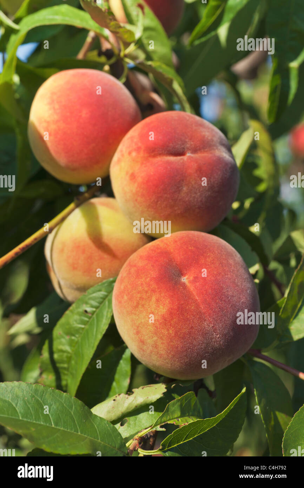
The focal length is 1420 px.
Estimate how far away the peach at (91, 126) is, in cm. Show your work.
Edges: (82, 68), (82, 184)
Physical size ≈ 6.1 cm
Apparent size = 184 - 68 = 116 px
Distance = focal length * physical size / apparent size = 1420 * 6.1 / 116 = 74.7 cm
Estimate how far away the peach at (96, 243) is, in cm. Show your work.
Edges: (51, 282), (127, 218)
Physical size ≈ 5.2 cm
Apparent size = sqrt((127 - 51)^2 + (282 - 218)^2) = 99 px
Distance = focal length * physical size / apparent size = 1420 * 5.2 / 99 = 74.6 cm
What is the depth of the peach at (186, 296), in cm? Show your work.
Edges: (186, 231), (186, 380)
Physical size ≈ 7.3 cm
Apparent size = 380 - 231 = 149 px
Distance = focal length * physical size / apparent size = 1420 * 7.3 / 149 = 69.6 cm
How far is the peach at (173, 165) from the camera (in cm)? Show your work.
Edges: (109, 172), (238, 172)
Physical size ≈ 6.6 cm
Apparent size = 238 - 109 = 129 px
Distance = focal length * physical size / apparent size = 1420 * 6.6 / 129 = 72.7 cm
